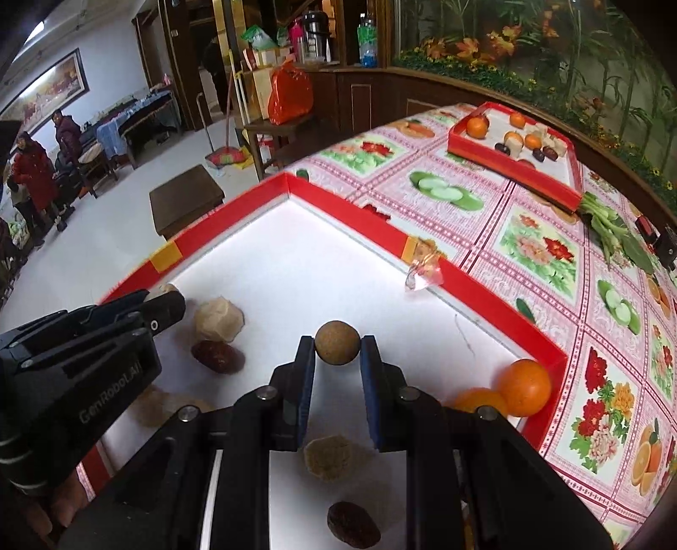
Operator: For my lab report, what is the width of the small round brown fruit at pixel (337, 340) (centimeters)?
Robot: 2.0 cm
